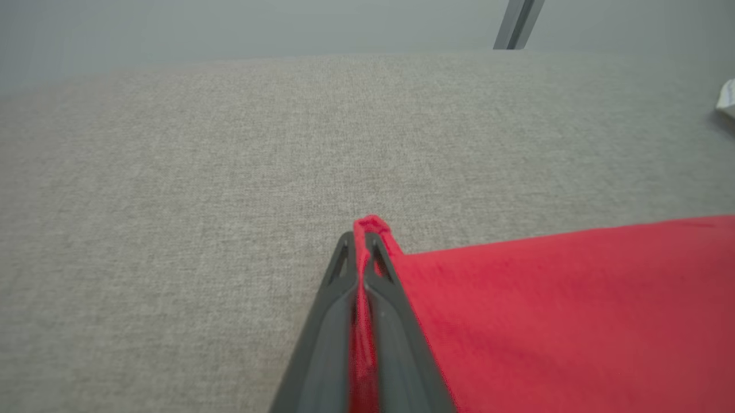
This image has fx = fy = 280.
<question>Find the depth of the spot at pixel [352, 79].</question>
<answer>0.199m</answer>
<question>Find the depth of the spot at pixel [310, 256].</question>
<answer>0.110m</answer>
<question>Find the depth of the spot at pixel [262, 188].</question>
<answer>0.133m</answer>
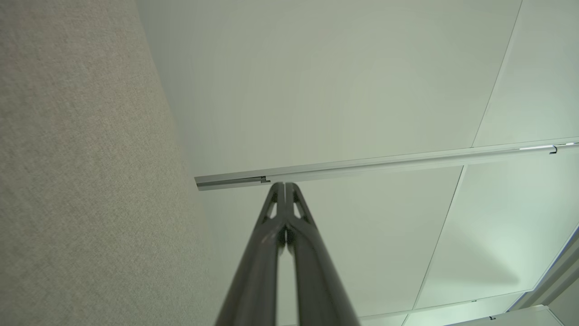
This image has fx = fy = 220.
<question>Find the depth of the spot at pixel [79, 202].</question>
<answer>0.170m</answer>
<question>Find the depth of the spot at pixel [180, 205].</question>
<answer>0.340m</answer>
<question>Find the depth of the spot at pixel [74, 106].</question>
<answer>0.174m</answer>
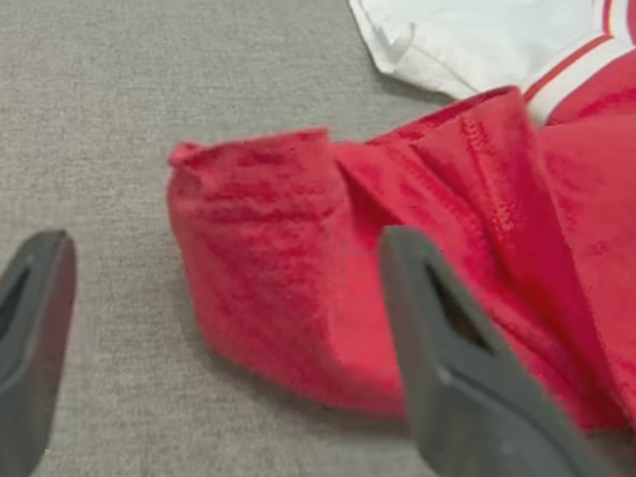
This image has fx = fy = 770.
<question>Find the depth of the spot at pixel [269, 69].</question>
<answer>0.287m</answer>
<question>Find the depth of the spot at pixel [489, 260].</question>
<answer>0.197m</answer>
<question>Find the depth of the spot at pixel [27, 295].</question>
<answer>0.090m</answer>
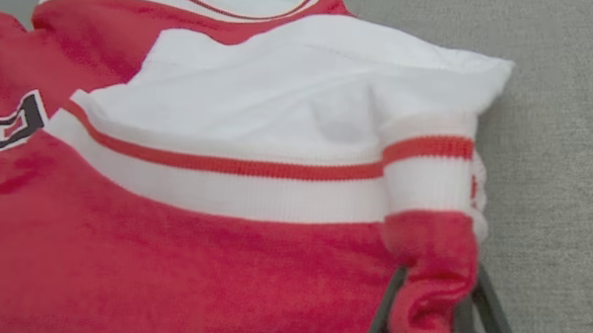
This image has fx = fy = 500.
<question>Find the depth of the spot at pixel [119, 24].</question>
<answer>0.227m</answer>
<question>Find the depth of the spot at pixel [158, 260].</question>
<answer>0.141m</answer>
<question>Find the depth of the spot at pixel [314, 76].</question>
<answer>0.153m</answer>
